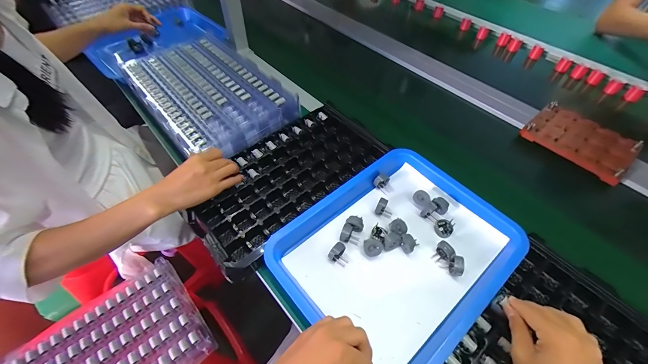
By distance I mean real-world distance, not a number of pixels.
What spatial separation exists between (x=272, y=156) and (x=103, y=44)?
599 millimetres

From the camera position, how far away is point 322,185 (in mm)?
505

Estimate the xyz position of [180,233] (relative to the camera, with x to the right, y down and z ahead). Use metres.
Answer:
(-0.352, 0.125, 0.707)

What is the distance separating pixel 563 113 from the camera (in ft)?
2.155

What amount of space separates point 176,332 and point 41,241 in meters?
0.304

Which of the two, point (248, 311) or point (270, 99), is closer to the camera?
point (270, 99)

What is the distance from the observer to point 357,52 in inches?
57.59

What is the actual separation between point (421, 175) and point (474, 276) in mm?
189

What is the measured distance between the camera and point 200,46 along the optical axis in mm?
713

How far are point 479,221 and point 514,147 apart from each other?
266mm

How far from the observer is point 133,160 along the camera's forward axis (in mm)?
680

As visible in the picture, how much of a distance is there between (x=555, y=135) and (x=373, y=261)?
50.1 cm

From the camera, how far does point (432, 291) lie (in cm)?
41.9

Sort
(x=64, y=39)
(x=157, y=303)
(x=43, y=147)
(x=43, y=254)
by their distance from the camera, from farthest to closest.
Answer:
1. (x=64, y=39)
2. (x=157, y=303)
3. (x=43, y=147)
4. (x=43, y=254)

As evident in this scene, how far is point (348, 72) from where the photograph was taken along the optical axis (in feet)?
4.907

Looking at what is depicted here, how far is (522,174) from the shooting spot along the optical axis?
25.25 inches

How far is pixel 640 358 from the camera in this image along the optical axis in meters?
0.352

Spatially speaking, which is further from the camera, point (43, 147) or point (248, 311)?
point (248, 311)

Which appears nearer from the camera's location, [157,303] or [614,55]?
[157,303]

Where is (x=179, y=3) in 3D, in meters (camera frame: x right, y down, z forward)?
(-0.522, -0.645, 1.043)

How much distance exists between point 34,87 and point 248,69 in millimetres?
352

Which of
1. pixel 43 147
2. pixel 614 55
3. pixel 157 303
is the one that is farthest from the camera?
pixel 614 55

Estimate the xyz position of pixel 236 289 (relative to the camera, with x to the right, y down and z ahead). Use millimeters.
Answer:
(-280, 344, 922)
